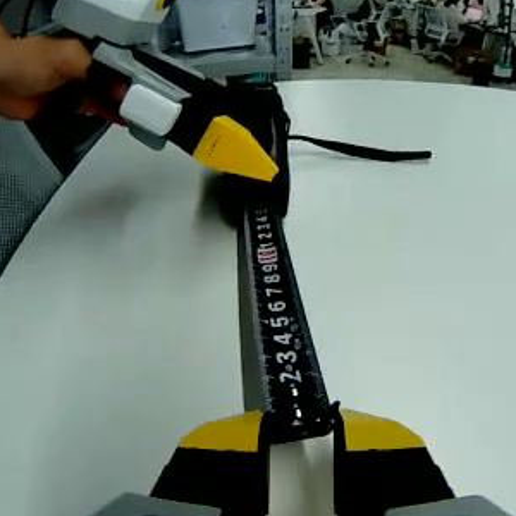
What's the z-distance of the tape measure from the camera, in inches?
Answer:
5 inches
How wide does the tape measure measure, in inches?
Answer:
1 inch
